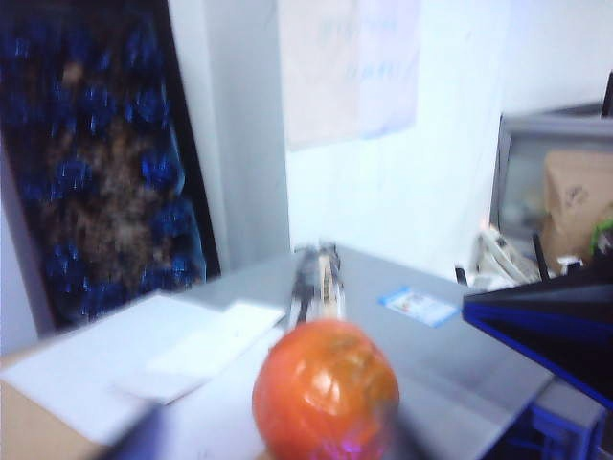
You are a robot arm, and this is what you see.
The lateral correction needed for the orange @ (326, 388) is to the right.
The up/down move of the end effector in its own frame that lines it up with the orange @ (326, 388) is 82 millimeters down.
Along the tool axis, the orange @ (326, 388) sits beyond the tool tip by 76 millimeters.
